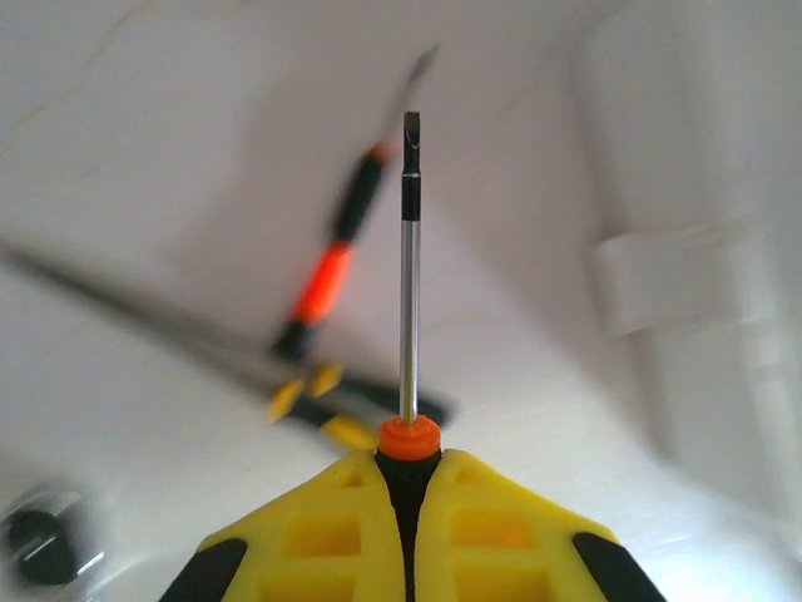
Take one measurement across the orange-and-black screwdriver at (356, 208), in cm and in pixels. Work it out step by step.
True size ≈ 15.0 cm
Edges: (287, 358), (431, 48)
Size in the image = sqrt((431 - 287)^2 + (358 - 48)^2) = 342 px
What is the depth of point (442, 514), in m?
0.069
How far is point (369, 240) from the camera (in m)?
0.212
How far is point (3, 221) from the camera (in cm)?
16.7
